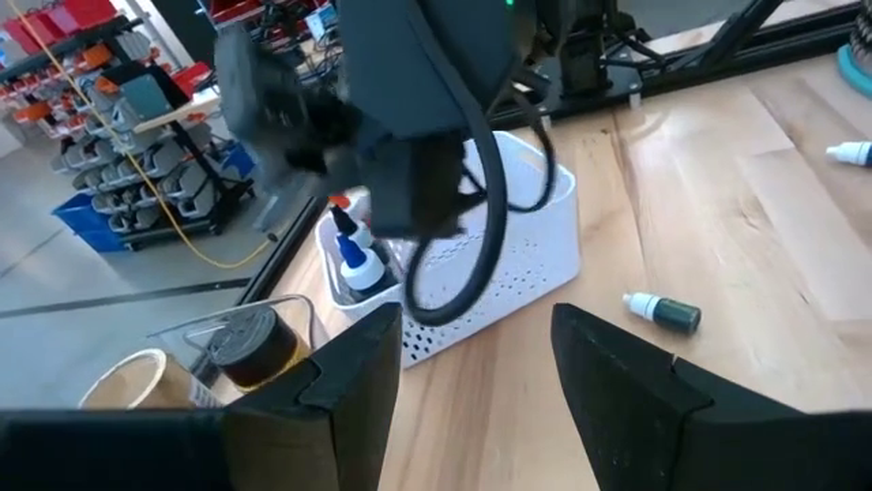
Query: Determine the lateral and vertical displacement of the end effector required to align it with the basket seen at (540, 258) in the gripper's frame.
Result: Aligning the claw with the basket seen at (540, 258) in the end effector's frame takes 6.6 cm right and 6.7 cm down.
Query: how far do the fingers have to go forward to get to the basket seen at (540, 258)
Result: Close to 21.9 cm.
